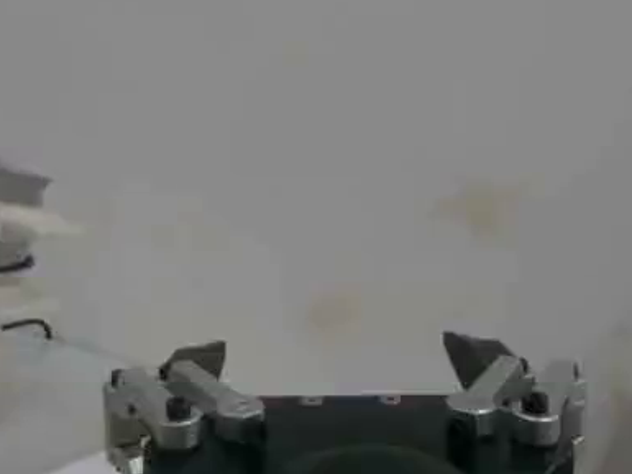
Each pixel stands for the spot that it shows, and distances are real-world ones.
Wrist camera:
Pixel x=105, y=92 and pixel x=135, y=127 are 2.7 inches apart.
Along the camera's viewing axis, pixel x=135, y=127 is 29.3 inches out.
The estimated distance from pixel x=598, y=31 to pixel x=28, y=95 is 30.9 inches.
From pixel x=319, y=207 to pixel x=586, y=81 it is 15.1 inches.
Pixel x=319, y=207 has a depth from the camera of 28.3 inches.
